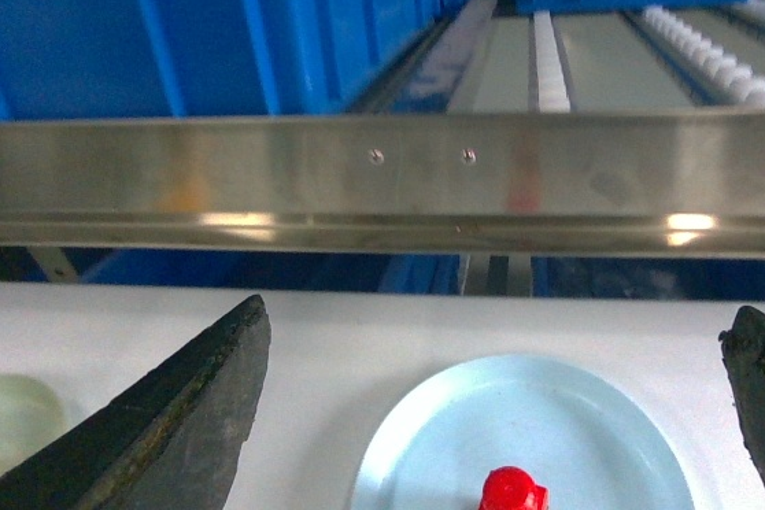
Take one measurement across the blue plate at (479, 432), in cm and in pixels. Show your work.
Physical span ~ 17.1 cm
Endpoints: (377, 432), (661, 432)
Span in pixels = 661 - 377 = 284 px
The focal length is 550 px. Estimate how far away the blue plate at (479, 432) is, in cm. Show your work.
Depth = focal length * physical span / span in pixels = 550 * 17.1 / 284 = 33.1 cm
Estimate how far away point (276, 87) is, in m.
0.34
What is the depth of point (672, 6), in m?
0.77
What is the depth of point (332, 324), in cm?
43.6
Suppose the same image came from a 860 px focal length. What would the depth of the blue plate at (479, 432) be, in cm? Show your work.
Depth = focal length * physical span / span in pixels = 860 * 17.1 / 284 = 51.8 cm
